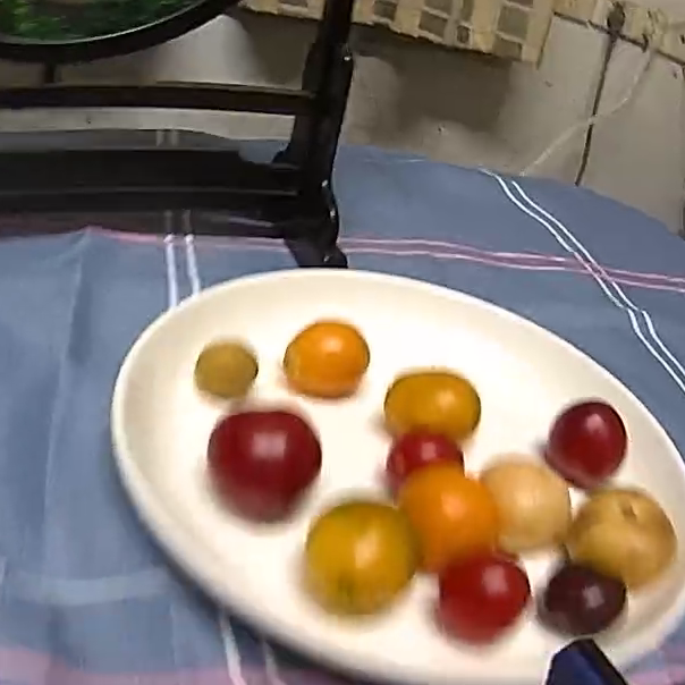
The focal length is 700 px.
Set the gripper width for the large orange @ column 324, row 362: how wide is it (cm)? 3.9
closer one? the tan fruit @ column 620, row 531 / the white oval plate tan fruit
